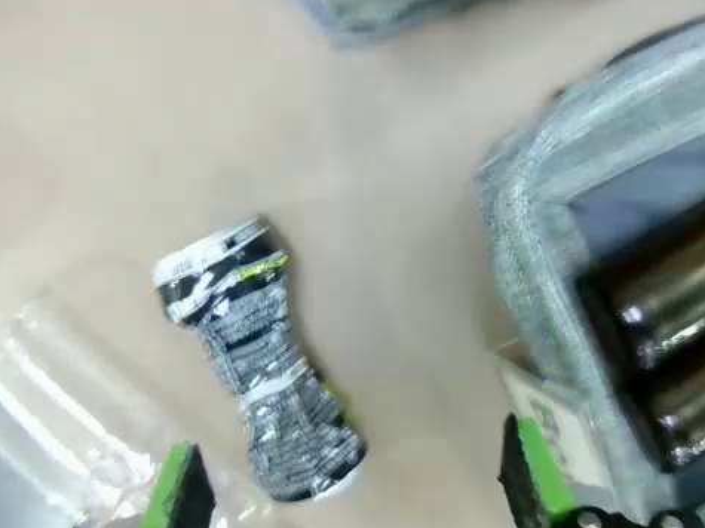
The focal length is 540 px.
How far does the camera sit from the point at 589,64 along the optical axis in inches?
8.72

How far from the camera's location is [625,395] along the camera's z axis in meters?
0.208

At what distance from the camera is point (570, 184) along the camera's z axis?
22.8cm

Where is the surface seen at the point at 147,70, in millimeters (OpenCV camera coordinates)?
(-101, -98, 244)

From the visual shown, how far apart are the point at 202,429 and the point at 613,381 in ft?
0.712

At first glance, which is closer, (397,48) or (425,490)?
(397,48)

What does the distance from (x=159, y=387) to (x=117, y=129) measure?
0.470 ft

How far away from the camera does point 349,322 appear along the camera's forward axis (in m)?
0.262

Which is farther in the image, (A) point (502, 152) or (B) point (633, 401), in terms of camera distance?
(A) point (502, 152)

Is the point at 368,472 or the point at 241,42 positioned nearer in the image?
the point at 241,42

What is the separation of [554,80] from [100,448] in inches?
13.01

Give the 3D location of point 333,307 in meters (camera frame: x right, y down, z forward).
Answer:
(-0.009, 0.021, 0.262)

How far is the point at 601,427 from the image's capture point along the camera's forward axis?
0.569ft

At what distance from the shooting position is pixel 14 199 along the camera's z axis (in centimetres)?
26.9

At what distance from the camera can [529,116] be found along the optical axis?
0.231m

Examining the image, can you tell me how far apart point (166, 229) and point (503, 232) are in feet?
0.539

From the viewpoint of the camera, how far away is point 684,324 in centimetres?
18.9

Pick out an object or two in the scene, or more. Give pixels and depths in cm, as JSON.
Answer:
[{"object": "can", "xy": [257, 364], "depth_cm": 22.8}]
